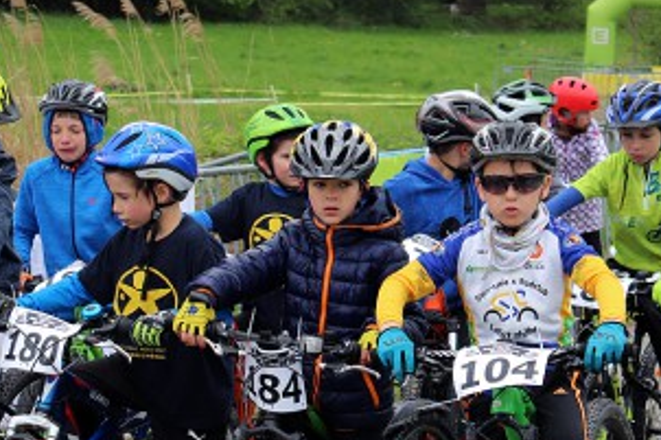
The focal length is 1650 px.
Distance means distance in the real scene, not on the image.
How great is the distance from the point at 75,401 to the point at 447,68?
4326cm

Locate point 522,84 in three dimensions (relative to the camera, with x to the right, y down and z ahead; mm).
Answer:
(1022, -725, 8756)

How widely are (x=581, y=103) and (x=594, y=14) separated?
30215 millimetres

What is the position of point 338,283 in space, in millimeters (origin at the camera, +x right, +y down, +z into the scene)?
(27, 224, 5822)

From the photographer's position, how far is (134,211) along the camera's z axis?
19.5 ft

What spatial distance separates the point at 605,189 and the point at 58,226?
8.98 ft

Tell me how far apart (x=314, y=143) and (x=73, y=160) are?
1905 millimetres

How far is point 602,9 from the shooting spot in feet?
127

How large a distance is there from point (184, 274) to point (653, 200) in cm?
305

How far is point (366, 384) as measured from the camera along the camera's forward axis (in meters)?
5.75

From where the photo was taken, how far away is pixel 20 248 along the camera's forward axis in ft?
24.6

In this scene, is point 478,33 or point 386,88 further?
point 478,33

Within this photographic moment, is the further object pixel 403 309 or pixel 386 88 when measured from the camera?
pixel 386 88

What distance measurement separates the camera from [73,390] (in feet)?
20.2

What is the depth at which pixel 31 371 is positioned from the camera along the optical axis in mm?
5832

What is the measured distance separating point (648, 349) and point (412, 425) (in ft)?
8.43

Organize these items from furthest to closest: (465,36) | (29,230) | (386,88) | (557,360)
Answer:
(465,36) → (386,88) → (29,230) → (557,360)

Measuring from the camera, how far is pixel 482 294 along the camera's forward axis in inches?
232

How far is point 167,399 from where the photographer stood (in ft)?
19.2

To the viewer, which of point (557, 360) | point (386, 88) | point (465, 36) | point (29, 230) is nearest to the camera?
point (557, 360)

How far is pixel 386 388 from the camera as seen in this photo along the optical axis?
5.85 m

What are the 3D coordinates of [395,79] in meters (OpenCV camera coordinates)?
(1.71, -3.71, 43.58)
